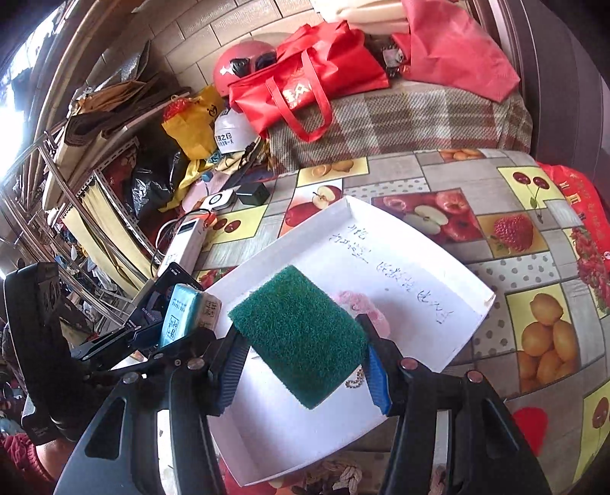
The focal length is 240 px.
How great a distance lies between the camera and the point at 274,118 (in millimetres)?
516

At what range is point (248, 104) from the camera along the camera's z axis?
1.672 ft

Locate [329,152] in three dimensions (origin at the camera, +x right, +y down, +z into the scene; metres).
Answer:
(0.073, -0.286, 0.590)

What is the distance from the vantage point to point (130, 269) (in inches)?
30.71

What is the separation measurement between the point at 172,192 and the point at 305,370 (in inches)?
37.32

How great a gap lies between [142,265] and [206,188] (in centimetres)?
59.6

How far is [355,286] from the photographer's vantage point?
0.908 ft

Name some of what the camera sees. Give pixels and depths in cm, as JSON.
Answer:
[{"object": "tray", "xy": [458, 281], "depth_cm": 21.1}]

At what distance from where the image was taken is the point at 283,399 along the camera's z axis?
215mm

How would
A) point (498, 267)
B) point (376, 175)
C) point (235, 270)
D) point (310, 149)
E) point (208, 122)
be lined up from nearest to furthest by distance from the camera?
point (498, 267), point (235, 270), point (376, 175), point (310, 149), point (208, 122)

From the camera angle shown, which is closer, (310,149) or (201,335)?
(201,335)

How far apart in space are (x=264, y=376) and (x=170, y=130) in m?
0.81

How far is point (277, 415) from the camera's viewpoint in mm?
205

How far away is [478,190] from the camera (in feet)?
0.97

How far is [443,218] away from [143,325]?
49.0 centimetres

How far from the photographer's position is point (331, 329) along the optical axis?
0.10m

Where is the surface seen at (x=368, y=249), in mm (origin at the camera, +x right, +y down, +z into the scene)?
(88, -11, 306)

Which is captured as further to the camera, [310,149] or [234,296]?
[310,149]
